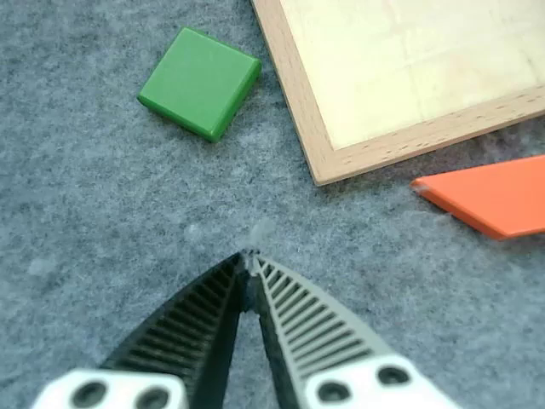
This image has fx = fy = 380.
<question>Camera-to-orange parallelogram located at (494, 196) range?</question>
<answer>About 12.8 centimeters.</answer>
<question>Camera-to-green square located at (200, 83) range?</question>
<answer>About 14.4 centimeters.</answer>
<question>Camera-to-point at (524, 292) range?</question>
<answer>About 13.0 centimeters.</answer>
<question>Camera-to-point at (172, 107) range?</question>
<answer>About 14.3 centimeters.</answer>
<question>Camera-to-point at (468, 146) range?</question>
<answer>About 14.0 centimeters.</answer>
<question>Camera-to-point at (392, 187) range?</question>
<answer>About 14.0 centimeters.</answer>
